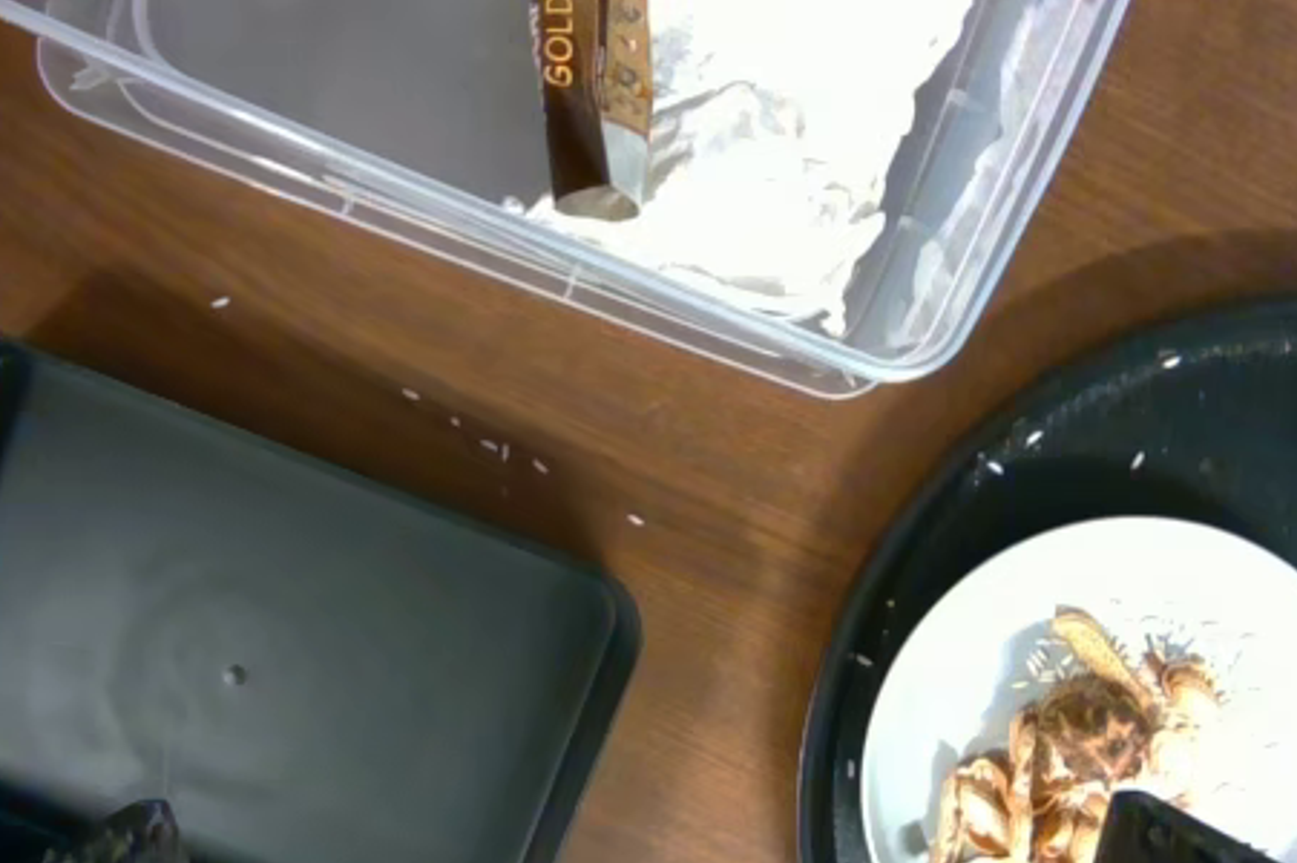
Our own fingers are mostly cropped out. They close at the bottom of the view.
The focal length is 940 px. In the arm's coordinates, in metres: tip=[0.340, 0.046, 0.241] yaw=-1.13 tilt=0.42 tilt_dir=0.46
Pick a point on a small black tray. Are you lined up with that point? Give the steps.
Small black tray: at (125, 611)
Going straight down, the gripper lands at: (651, 584)
Error right in the picture ≈ -0.197 m
Error up in the picture ≈ -0.013 m
Picture right, in the arm's axes = (cos(yaw), sin(yaw)) = (cos(-1.13), sin(-1.13)) = (0.427, -0.904)
Picture up, in the arm's axes = (-sin(yaw), cos(yaw)) = (0.904, 0.427)
Move = error right × picture right + error up × picture up = -0.197 × (0.427, -0.904) + (-0.013) × (0.904, 0.427) = (-0.096, 0.173) m
New position = tip + move = (0.340, 0.046) + (-0.096, 0.173) = (0.244, 0.219) m
Distance to move = √((-0.096)² + 0.173²) = 0.198 m
Lined up (within 0.02 m)? 0.198 ≥ 0.02, so no
